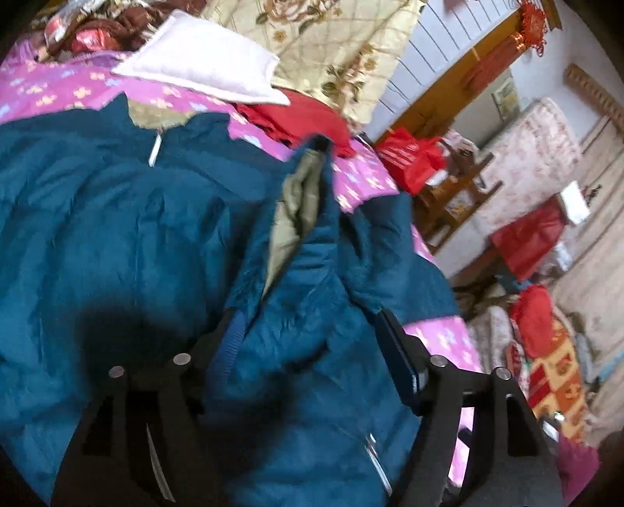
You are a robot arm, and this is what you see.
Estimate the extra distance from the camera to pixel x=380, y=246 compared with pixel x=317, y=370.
Pixel x=380, y=246 is more remote from the camera than pixel x=317, y=370 by 0.107 meters.
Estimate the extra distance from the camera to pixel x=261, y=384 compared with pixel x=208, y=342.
Pixel x=261, y=384 is more remote from the camera than pixel x=208, y=342 by 0.072 meters.
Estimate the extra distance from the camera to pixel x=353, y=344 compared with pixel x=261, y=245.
Pixel x=353, y=344 is more remote from the camera than pixel x=261, y=245 by 0.065 meters.
